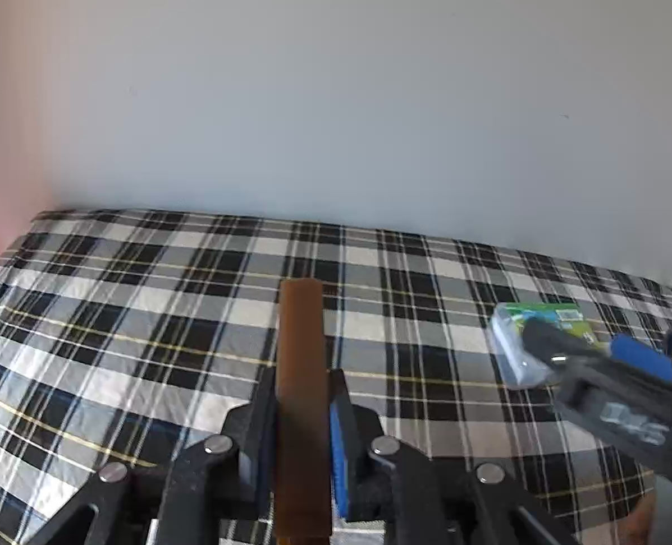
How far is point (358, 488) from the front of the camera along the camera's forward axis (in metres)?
0.067

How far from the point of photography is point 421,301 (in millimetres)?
227

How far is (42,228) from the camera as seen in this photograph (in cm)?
25.0

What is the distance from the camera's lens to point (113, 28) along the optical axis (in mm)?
185

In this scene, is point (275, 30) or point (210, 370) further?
point (275, 30)

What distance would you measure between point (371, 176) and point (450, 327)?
5.31 inches

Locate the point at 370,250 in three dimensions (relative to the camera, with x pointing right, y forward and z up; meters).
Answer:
(0.027, 0.266, 0.017)

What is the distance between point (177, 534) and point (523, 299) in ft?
0.880

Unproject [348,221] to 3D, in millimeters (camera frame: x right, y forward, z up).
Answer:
(11, 295, 44)

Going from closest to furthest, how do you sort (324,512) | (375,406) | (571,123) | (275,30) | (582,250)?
(324,512) → (375,406) → (275,30) → (571,123) → (582,250)

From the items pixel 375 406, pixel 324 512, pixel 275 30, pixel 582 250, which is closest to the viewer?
pixel 324 512

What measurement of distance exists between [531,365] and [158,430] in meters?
0.197

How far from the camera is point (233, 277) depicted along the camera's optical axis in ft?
0.741

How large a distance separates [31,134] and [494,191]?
46.0 cm

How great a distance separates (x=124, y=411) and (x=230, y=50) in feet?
0.823

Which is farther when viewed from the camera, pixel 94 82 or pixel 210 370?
pixel 94 82

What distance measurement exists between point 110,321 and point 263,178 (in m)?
0.165

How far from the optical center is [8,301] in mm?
176

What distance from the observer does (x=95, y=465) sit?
112 millimetres

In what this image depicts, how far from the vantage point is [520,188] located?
0.267 m

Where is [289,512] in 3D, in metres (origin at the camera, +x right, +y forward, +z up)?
(-0.011, 0.075, -0.064)

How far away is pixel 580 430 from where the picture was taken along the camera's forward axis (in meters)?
0.154

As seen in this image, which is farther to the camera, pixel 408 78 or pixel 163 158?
pixel 163 158
